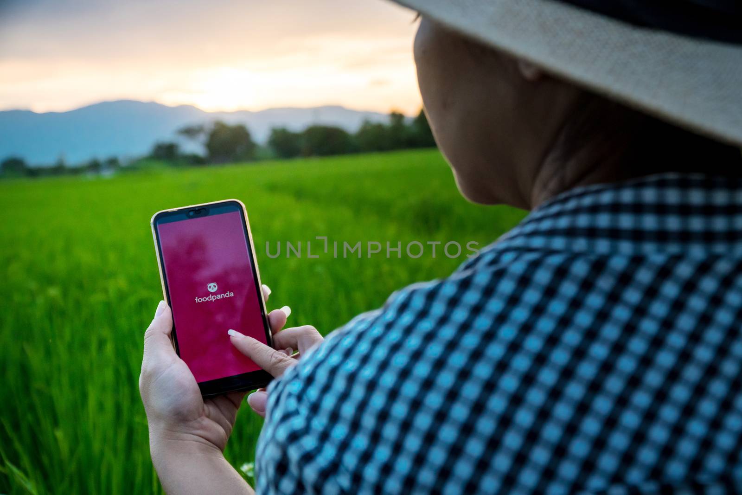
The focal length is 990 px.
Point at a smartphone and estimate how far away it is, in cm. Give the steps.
Location: (212, 292)
Endpoints: (196, 205), (232, 391)
Size in the image = √((232 - 196)² + (391 - 205)²) = 189 px
True size ≈ 14.8 cm
Distance = focal length · true size / size in the image = 990 · 14.8 / 189 = 77.5 cm
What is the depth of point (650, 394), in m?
0.478
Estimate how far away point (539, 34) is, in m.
0.501
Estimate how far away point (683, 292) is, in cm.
48.2
